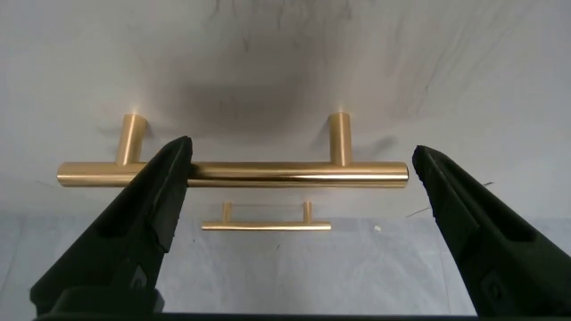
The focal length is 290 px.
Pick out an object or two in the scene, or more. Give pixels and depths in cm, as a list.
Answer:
- mid drawer handle [231,174]: 12.4 cm

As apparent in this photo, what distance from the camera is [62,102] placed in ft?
0.42

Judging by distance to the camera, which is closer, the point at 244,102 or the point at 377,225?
the point at 244,102

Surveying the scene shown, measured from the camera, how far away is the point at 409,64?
10.3 centimetres

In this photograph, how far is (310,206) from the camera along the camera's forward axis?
1.072ft

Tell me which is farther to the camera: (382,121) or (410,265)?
(410,265)

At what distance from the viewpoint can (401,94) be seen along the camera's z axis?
0.12 meters

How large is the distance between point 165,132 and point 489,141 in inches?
6.99

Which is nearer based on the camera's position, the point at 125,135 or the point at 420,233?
the point at 125,135

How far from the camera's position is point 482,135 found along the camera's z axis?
0.510ft

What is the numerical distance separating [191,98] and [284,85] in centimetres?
4.0

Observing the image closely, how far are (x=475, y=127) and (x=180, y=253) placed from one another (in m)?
0.50

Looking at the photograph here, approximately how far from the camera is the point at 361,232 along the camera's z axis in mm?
526

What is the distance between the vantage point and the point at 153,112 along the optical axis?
0.13m

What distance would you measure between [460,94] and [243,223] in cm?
25.4

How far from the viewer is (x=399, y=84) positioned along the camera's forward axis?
11.3 centimetres

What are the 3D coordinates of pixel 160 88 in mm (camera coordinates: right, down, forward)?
(-50, -28, 116)

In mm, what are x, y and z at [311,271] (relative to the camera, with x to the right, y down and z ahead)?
(47, 195, 505)
